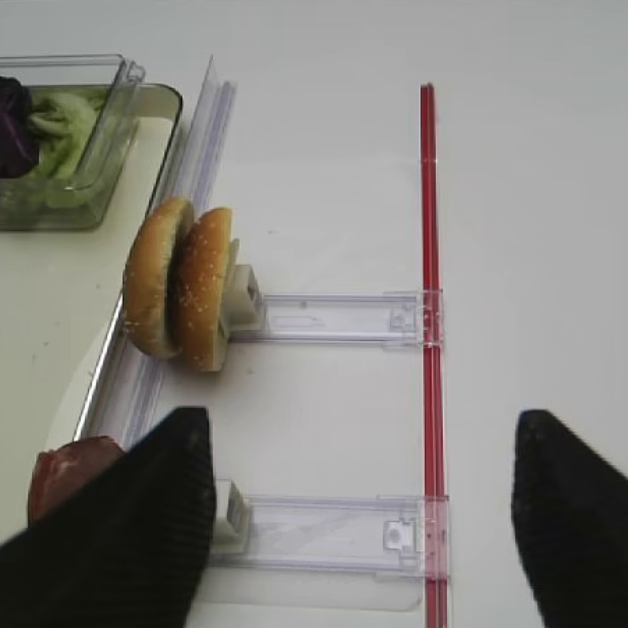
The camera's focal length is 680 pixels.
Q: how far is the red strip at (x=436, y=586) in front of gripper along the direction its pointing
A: Roughly 5.7 in
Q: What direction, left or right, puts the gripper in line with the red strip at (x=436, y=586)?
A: Right
